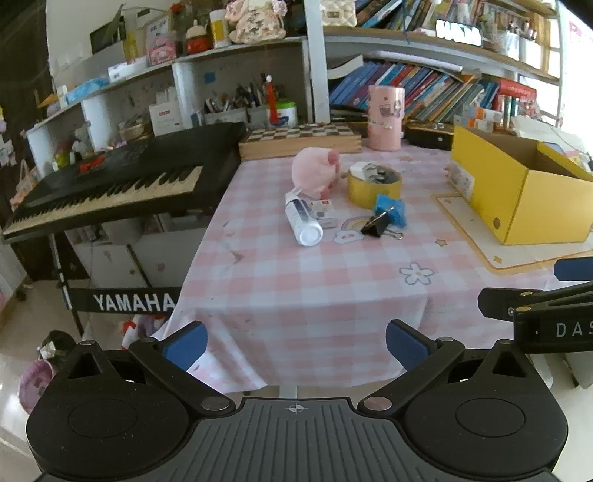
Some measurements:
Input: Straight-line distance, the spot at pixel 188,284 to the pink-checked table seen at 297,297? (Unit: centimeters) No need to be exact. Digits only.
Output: 13
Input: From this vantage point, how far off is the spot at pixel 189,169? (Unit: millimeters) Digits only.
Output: 572
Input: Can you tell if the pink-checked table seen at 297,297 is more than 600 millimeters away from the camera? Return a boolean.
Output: false
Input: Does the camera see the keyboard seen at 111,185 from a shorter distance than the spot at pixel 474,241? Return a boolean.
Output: false
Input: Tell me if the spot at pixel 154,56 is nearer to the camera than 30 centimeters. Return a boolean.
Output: false
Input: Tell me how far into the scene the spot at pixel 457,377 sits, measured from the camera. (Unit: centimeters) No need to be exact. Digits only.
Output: 8
